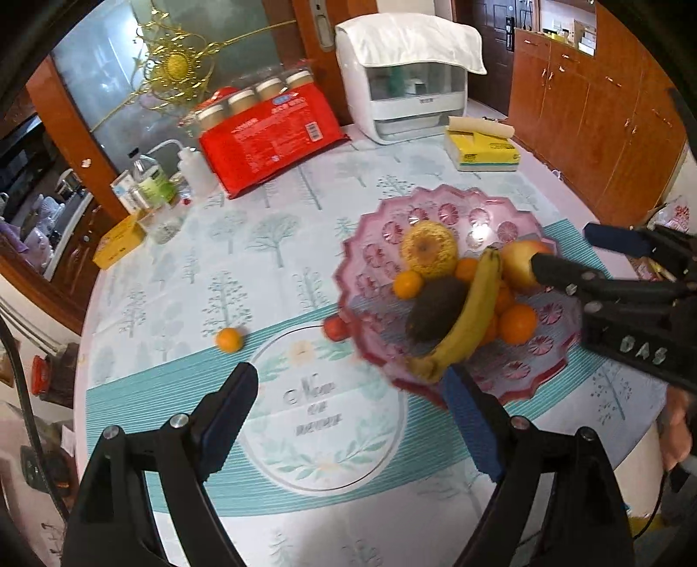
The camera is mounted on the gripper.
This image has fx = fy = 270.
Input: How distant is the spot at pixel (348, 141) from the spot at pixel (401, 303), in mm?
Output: Approximately 449 mm.
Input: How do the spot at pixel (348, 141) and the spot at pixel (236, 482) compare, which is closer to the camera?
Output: The spot at pixel (236, 482).
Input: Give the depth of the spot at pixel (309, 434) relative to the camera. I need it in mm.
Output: Approximately 263 mm.
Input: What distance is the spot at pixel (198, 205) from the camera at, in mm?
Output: Approximately 534 mm.
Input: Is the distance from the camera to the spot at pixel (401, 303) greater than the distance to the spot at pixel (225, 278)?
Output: No.
